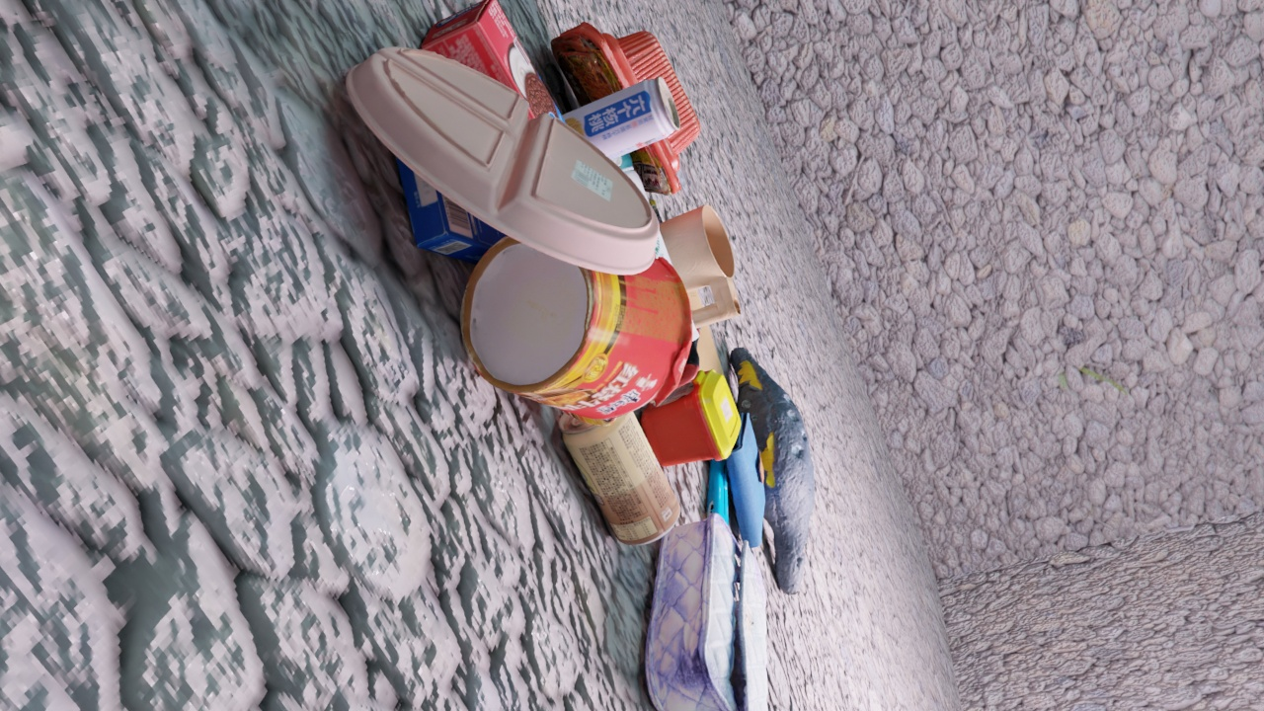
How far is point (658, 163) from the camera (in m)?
0.897
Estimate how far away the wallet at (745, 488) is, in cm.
108.3
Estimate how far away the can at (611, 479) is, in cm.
71.5
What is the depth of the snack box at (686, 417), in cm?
89.3
